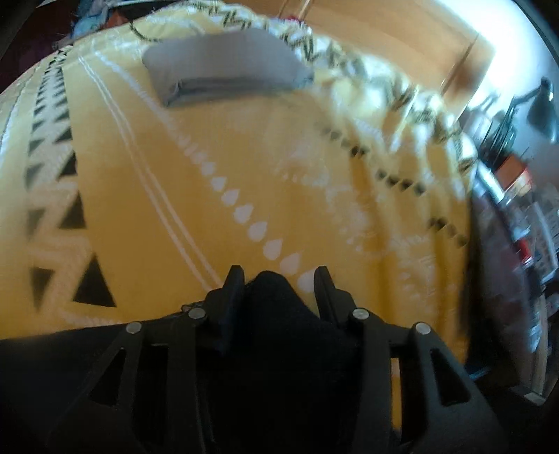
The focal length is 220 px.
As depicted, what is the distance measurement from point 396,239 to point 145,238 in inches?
9.38

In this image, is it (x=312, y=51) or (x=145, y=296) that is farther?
(x=312, y=51)

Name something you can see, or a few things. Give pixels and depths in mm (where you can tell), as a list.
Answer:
- wooden headboard (384, 45)
- folded grey garment (223, 70): 287 mm
- yellow bedspread (146, 195): 168 mm
- desk lamp (538, 108)
- pants (275, 314)

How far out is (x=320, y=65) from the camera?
382mm

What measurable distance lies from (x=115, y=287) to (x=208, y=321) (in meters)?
0.100

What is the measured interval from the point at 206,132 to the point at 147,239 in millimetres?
149

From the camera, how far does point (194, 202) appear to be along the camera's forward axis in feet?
0.581

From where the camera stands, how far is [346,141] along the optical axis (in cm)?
28.9

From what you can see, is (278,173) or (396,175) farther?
(396,175)

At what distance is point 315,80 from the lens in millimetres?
374

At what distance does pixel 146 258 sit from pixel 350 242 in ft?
0.574

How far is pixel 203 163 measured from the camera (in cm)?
20.4

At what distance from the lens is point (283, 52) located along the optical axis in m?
0.362

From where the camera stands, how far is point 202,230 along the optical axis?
16.6 centimetres

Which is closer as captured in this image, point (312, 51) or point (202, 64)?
point (202, 64)

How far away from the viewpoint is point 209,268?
0.151 metres

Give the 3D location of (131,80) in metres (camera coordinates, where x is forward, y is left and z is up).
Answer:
(0.269, 0.275, 0.269)

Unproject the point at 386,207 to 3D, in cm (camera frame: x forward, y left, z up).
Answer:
(22.6, -12.7, 1.8)
